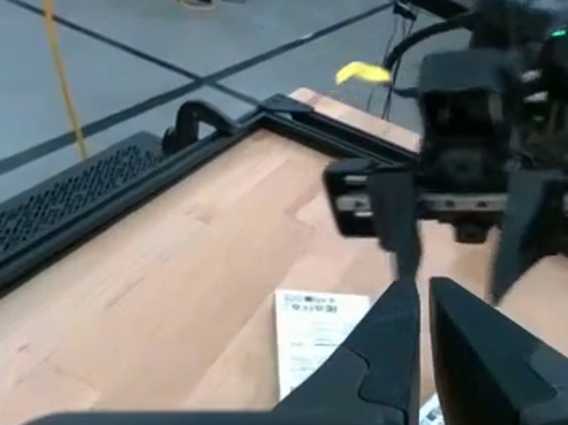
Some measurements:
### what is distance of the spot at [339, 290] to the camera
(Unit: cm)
approx. 48.7 cm

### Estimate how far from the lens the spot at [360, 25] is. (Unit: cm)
approx. 435.6 cm

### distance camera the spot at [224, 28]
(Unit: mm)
approx. 3620 mm

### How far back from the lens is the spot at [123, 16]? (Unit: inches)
approx. 134.0 in

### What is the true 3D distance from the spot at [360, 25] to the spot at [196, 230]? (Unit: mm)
approx. 4220 mm

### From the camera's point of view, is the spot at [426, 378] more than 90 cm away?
no

